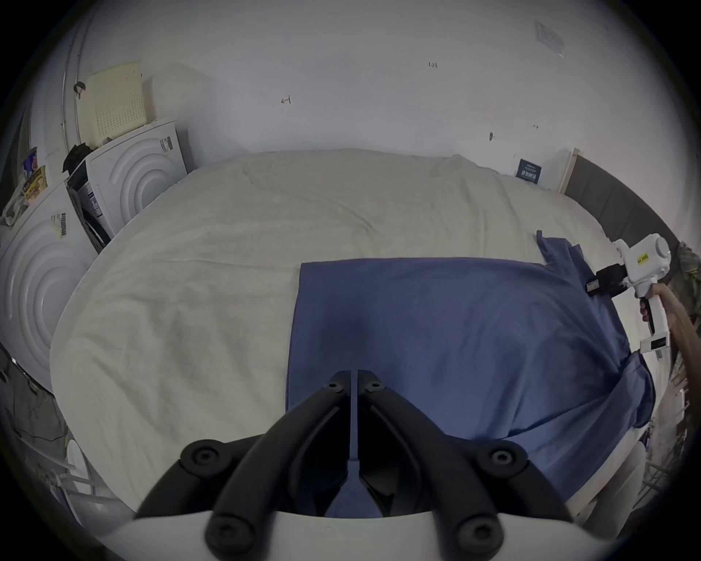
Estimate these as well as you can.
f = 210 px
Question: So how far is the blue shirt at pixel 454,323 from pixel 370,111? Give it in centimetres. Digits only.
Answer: 94.6

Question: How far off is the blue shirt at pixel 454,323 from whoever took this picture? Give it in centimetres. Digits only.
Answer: 20.6

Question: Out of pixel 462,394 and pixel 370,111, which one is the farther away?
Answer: pixel 370,111

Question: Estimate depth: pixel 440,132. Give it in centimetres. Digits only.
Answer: 74.2

